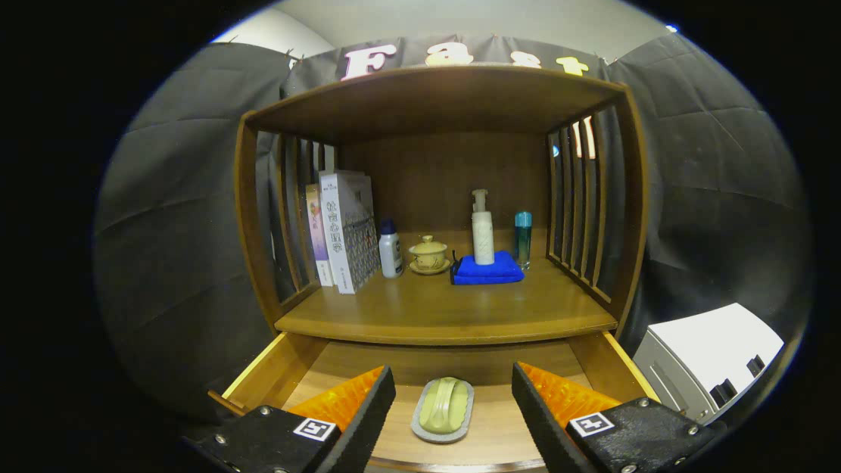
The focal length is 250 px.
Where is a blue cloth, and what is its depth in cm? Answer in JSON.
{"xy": [474, 274], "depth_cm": 46.4}
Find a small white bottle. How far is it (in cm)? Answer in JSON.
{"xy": [390, 245], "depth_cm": 48.5}
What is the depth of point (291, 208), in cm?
38.6
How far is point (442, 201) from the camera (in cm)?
58.4
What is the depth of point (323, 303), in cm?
39.6
